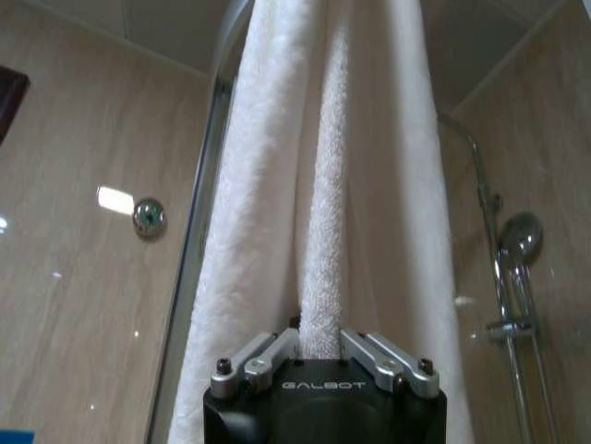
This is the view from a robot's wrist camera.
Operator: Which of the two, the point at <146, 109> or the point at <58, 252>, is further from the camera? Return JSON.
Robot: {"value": "point at <146, 109>"}
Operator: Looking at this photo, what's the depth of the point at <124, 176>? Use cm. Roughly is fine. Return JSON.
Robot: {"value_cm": 90}
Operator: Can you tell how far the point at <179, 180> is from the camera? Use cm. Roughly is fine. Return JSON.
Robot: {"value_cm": 95}
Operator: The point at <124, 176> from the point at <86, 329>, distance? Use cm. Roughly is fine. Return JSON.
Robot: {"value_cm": 34}
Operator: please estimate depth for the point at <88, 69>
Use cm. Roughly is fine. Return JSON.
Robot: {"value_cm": 94}
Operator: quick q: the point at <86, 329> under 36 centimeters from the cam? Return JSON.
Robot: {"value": false}
